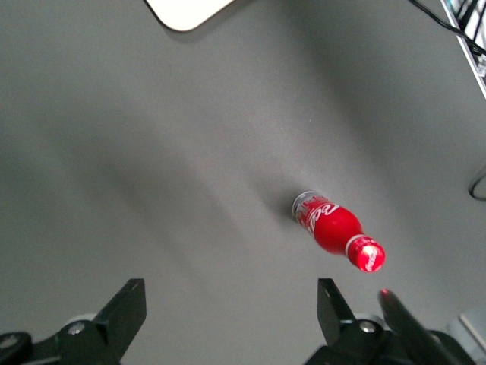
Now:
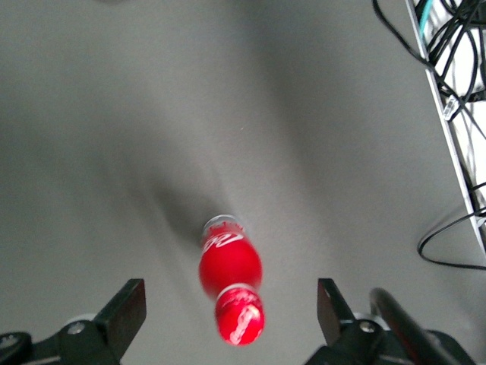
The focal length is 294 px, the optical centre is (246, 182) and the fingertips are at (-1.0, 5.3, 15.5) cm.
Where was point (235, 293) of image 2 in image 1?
[360, 240]
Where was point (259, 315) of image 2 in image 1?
[381, 252]
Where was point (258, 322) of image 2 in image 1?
[381, 255]
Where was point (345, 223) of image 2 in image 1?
[404, 180]
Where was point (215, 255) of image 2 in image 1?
[327, 220]
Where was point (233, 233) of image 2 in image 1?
[330, 203]
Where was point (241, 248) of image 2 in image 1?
[343, 212]
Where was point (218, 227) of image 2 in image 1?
[311, 202]
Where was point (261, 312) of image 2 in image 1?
[382, 249]
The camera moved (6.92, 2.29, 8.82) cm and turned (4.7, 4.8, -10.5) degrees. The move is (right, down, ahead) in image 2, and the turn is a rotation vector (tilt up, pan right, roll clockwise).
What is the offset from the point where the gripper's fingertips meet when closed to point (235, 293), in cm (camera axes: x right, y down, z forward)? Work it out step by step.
Match in image 1: (360, 240)
Lens distortion: small
Without the rotation = (360, 240) rotated by (-4.7, -4.8, 10.5) degrees = (320, 281)
Parallax in x = 320 - 235 = 85 px
Pixels from centre = 320 - 246 = 74 px
Depth = (focal length × move right - pixels from centre × move ahead) / parallax = (294 × 6.92 - 74 × 8.82) / 85 = (2034.48 - 652.68) / 85 = 1381.8 / 85 = 16.3 cm
Right of the camera = (x - centre x) × depth / focal length = (235 - 246) × 16.3 / 294 = -0.6 cm
Down from the camera = (y - centre y) × depth / focal length = (293 - 182) × 16.3 / 294 = 6.2 cm
From the fingertips = (right, down, depth) - fingertips = (-0.6, 6.2, 16.3) - (-1.0, 5.3, 15.5) = (0.4, 0.9, 0.8) cm
Between the fingers? maybe
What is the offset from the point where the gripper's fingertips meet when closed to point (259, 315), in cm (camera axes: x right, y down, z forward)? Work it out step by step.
Match in image 1: (381, 252)
Lens distortion: small
Without the rotation = (381, 252) rotated by (-4.7, -4.8, 10.5) degrees = (339, 297)
Parallax in x = 339 - 259 = 80 px
Pixels from centre = 339 - 246 = 93 px
Depth = (focal length × move right - pixels from centre × move ahead) / parallax = (294 × 6.92 - 93 × 8.82) / 80 = (2034.48 - 820.26) / 80 = 1214.22 / 80 = 15.2 cm
Right of the camera = (x - centre x) × depth / focal length = (259 - 246) × 15.2 / 294 = 0.7 cm
Down from the camera = (y - centre y) × depth / focal length = (315 - 182) × 15.2 / 294 = 6.9 cm
From the fingertips = (right, down, depth) - fingertips = (0.7, 6.9, 15.2) - (-1.0, 5.3, 15.5) = (1.7, 1.6, -0.3) cm
Between the fingers? maybe
